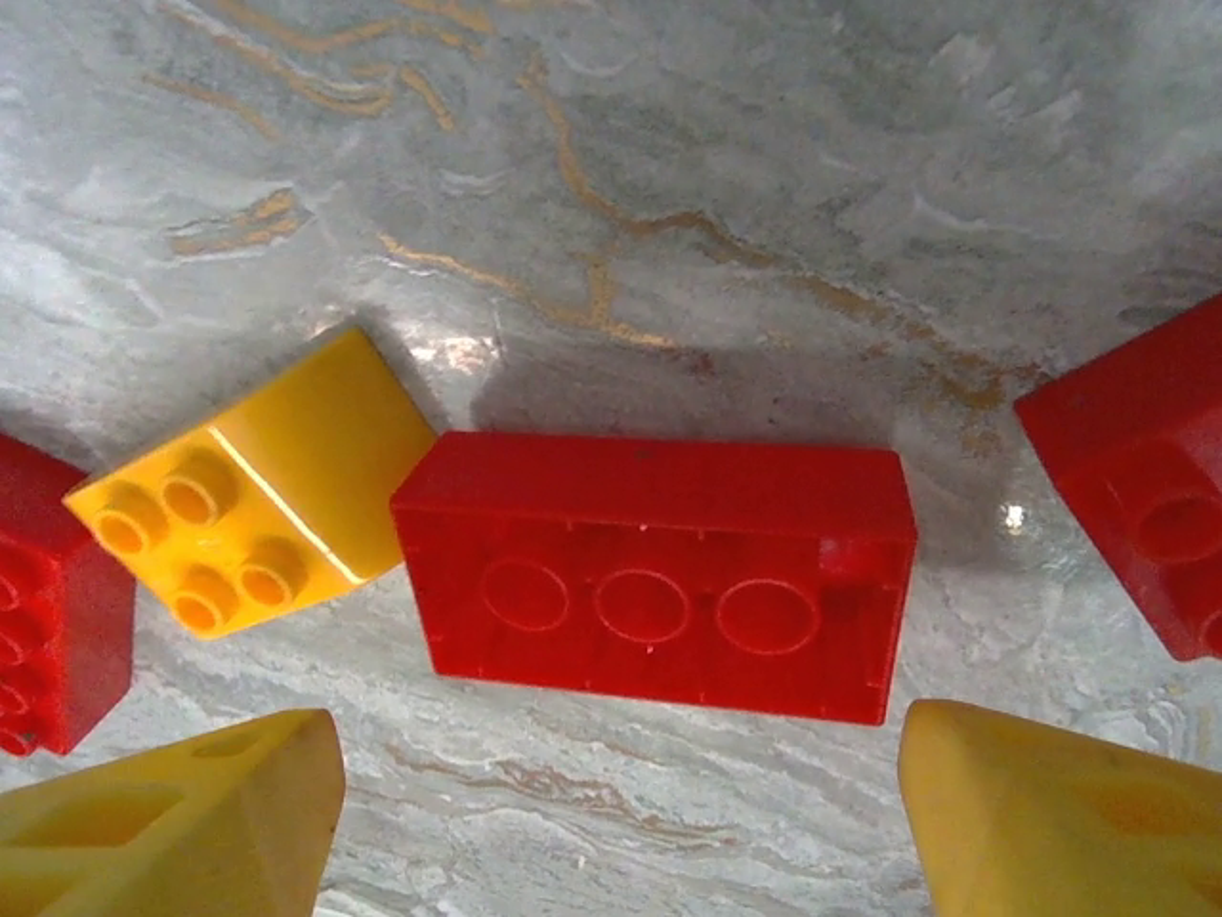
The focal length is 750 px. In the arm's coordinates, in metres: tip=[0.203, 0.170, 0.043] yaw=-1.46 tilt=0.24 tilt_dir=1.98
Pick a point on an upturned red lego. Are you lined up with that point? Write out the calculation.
Upturned red lego: at (659, 574)
Going straight down, the gripper lands at: (640, 673)
Error right in the image ≈ 0.003 m
Error up in the image ≈ 0.018 m
Image right, in the arm's axes = (cos(yaw), sin(yaw)) = (cos(-1.46), sin(-1.46)) = (0.111, -0.994)
Image up, in the arm's axes = (-sin(yaw), cos(yaw)) = (0.994, 0.111)
Move = error right · image right + error up · image up = 0.003 · (0.111, -0.994) + 0.018 · (0.994, 0.111) = (0.018, -0.001) m
Goal = tip + move = (0.203, 0.170) + (0.018, -0.001) = (0.221, 0.169) m
Length of the move = √(0.018² + (-0.001)²) = 0.018 m
Lined up (within 0.02 m)? 0.018 < 0.02, so yes
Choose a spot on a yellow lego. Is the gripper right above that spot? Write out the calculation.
Yellow lego: at (258, 493)
Going straight down, the gripper lands at: (640, 673)
Error right in the image ≈ -0.055 m
Error up in the image ≈ 0.022 m
Image right, in the arm's axes = (cos(yaw), sin(yaw)) = (cos(-1.46), sin(-1.46)) = (0.111, -0.994)
Image up, in the arm's axes = (-sin(yaw), cos(yaw)) = (0.994, 0.111)
Move = error right · image right + error up · image up = -0.055 · (0.111, -0.994) + 0.022 · (0.994, 0.111) = (0.016, 0.057) m
Goal = tip + move = (0.203, 0.170) + (0.016, 0.057) = (0.219, 0.227) m
Length of the move = √(0.016² + 0.057²) = 0.059 m
Lined up (within 0.02 m)? 0.059 ≥ 0.02, so no
